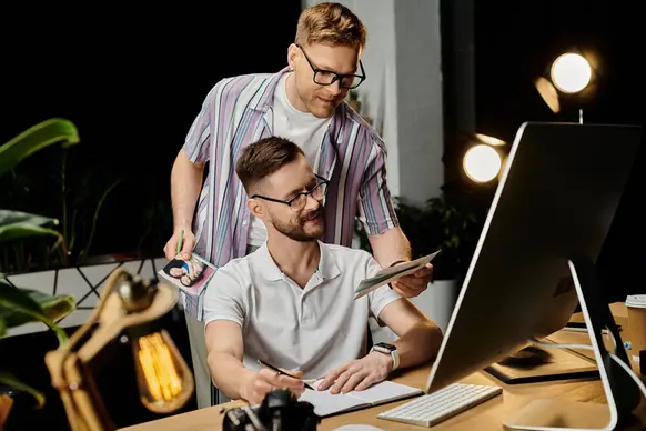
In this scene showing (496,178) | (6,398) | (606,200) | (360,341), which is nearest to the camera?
(6,398)

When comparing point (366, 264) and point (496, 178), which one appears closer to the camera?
point (366, 264)

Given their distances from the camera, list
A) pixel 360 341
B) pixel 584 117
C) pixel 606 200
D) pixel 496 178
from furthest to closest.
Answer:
pixel 584 117, pixel 496 178, pixel 360 341, pixel 606 200

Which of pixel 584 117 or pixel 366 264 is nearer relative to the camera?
pixel 366 264

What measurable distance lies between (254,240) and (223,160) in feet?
0.87

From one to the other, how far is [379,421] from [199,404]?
56.9 inches

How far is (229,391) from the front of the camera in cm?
172

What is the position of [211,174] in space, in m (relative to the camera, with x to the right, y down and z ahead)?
(-0.35, -0.13, 2.53)

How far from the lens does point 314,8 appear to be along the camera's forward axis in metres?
2.26

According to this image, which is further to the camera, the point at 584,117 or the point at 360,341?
the point at 584,117

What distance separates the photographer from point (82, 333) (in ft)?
3.14

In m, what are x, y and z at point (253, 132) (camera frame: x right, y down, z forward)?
(-0.21, -0.25, 2.45)

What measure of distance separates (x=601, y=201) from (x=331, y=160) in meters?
1.11

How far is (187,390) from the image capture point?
1.01m

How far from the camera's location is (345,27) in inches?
86.8

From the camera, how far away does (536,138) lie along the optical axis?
46.4 inches

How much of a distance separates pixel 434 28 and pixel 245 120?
2307 millimetres

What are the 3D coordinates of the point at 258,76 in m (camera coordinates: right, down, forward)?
(-0.21, -0.44, 2.55)

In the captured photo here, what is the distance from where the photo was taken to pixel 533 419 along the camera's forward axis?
142 cm

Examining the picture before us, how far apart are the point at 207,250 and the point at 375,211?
545mm

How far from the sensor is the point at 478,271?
3.89 ft

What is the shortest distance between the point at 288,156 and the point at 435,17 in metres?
2.63

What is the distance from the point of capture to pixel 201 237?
2573mm
